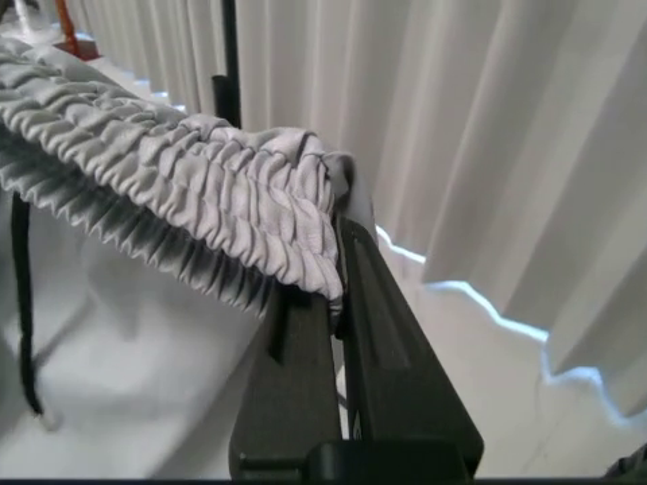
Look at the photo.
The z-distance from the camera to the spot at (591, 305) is 107.5 centimetres.
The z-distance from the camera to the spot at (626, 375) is 108.7 centimetres.
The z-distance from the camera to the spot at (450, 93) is 113.8 centimetres.
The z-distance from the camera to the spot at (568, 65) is 92.8 centimetres.
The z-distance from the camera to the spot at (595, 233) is 103.8 centimetres.
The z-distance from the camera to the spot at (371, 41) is 122.2 centimetres.
